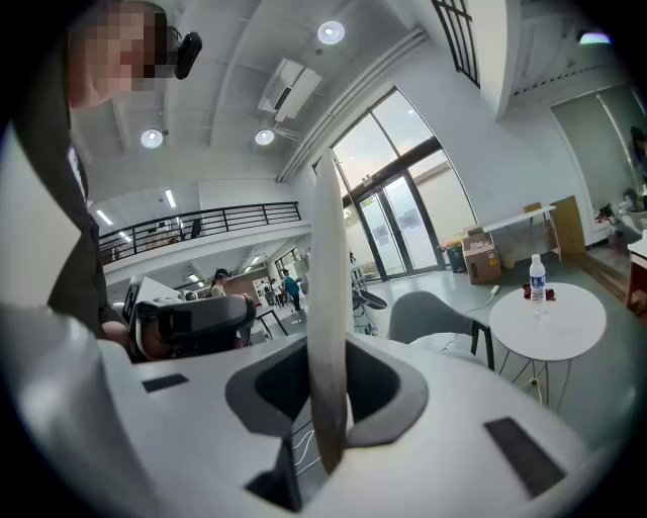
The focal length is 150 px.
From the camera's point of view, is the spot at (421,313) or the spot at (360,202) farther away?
the spot at (360,202)
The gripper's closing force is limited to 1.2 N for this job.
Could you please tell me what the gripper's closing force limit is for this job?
The closing force limit is 1.2 N.
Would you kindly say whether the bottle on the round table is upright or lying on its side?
The bottle is standing upright.
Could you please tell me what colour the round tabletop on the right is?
The round tabletop is white.
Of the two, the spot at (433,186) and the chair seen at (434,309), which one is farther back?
the spot at (433,186)
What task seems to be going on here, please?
Possibly setting up or operating a robot gripper
